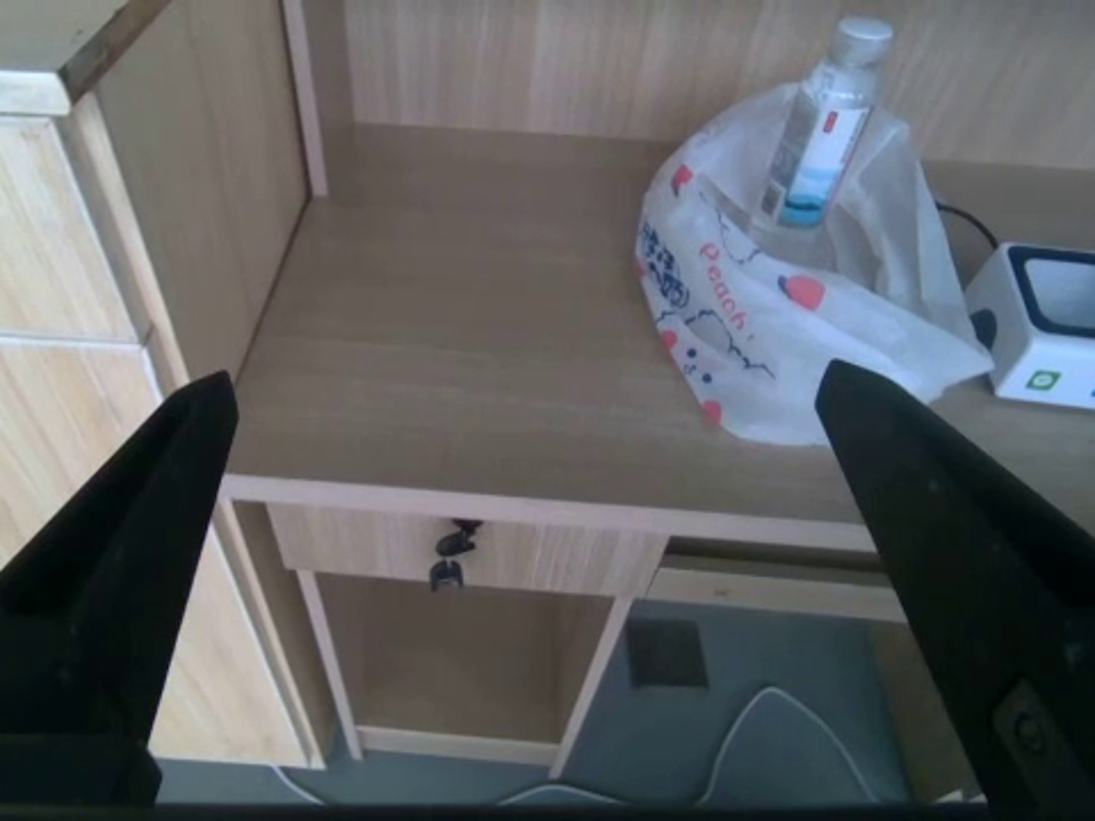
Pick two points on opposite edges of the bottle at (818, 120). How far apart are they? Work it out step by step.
True span ≈ 4.9 cm
Opposite edges: (793, 109), (858, 137)
Span in pixels = √((858 - 793)² + (137 - 109)²) = 71 px
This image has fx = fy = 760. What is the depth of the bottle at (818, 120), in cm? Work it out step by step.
Distance from the camera = focal length × true span / span in pixels = 760 × 4.9 / 71 = 52.5 cm
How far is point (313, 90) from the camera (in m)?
0.60
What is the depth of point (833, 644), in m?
1.15
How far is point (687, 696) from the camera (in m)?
1.09
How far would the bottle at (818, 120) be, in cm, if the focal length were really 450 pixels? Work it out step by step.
Distance from the camera = focal length × true span / span in pixels = 450 × 4.9 / 71 = 31.1 cm
